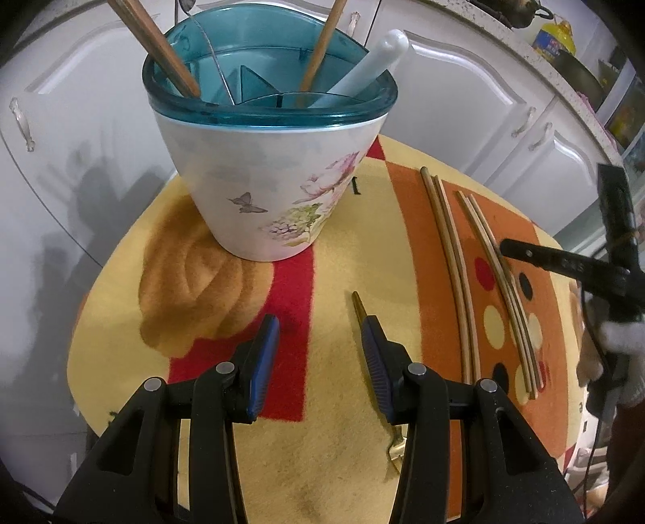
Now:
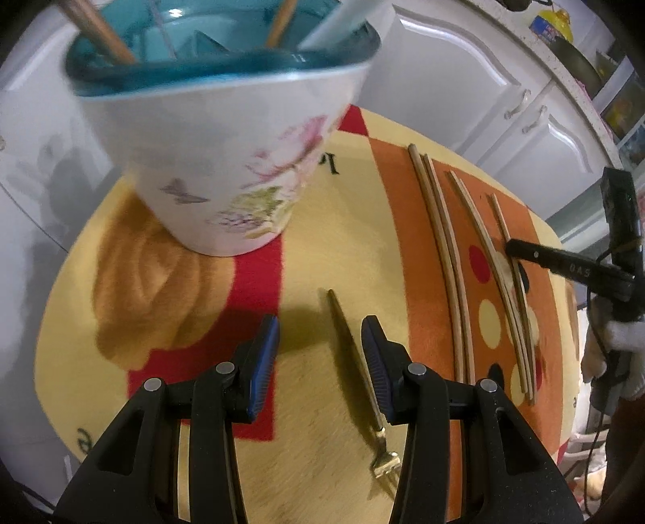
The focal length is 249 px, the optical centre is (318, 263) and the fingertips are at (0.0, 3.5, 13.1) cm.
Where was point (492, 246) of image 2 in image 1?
[496, 257]
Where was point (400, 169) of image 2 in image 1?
[413, 189]
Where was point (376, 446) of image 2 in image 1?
[392, 430]
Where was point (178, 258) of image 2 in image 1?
[222, 261]
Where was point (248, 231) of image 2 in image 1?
[290, 240]
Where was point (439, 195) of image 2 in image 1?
[448, 212]
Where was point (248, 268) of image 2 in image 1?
[285, 272]
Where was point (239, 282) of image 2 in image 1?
[277, 284]
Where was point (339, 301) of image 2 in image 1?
[362, 301]
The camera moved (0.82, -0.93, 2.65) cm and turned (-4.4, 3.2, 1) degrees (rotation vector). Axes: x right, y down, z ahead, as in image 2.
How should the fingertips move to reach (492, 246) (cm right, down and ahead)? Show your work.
In image 1: (496, 257)
Lens distortion: too large to triangulate
Estimated depth ≈ 19.7 cm
Right of the camera ≈ 16.7 cm
Down from the camera ≈ -1.7 cm
From the fingertips = (right, down, depth) - fingertips = (16.7, -1.7, 19.7) - (0.0, 3.5, 13.1) = (16.7, -5.2, 6.6) cm
Is that point where the fingertips would close? no
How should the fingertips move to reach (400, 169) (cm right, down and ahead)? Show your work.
In image 1: (413, 189)
Lens distortion: small
Corrected for the turn = (413, 189) rotated by (4.4, -3.2, -1) degrees = (398, 168)
Disparity in x = 398 - 400 = -2 px, too small to triangulate
Estimated depth ≈ 20.8 cm
Right of the camera ≈ 7.5 cm
Down from the camera ≈ -8.7 cm
From the fingertips = (right, down, depth) - fingertips = (7.5, -8.7, 20.8) - (0.0, 3.5, 13.1) = (7.5, -12.2, 7.7) cm
Is that point where the fingertips would close? no
